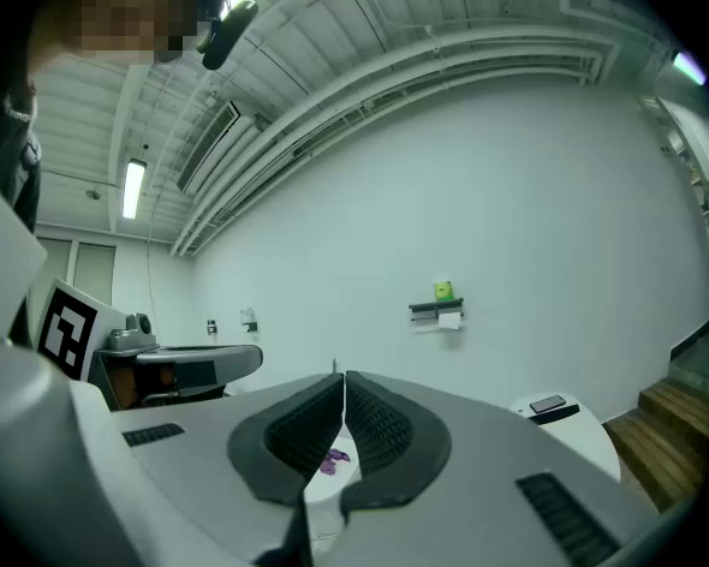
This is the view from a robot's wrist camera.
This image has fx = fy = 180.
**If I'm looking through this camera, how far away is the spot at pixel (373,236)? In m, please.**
1.221 m or so.

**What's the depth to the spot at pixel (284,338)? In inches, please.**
Around 61.5 in.

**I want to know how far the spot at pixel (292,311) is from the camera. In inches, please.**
Roughly 60.2 in from the viewpoint.

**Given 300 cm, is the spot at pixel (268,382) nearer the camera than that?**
Yes.

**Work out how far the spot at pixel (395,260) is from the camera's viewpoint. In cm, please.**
It's roughly 114.0 cm from the lens.

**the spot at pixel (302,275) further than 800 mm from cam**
Yes.

